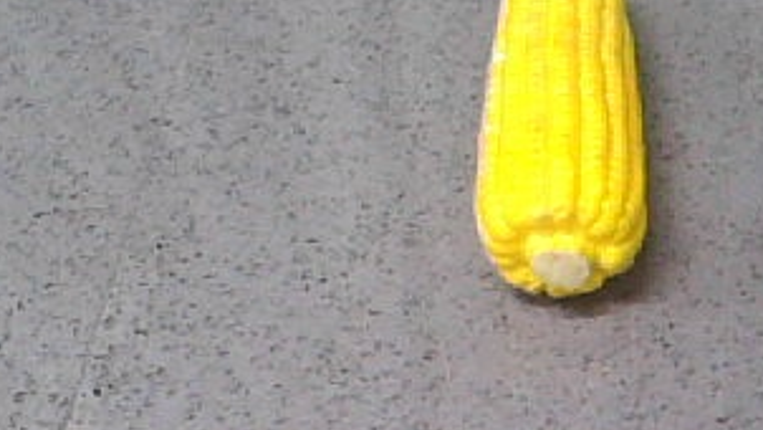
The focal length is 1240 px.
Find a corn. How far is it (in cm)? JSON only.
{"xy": [559, 206], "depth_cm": 34.9}
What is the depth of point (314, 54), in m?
0.465
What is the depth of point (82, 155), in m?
0.431
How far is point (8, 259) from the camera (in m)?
0.398
